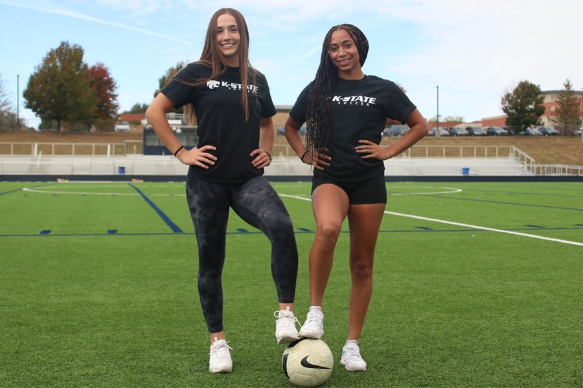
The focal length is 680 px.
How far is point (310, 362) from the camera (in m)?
3.439
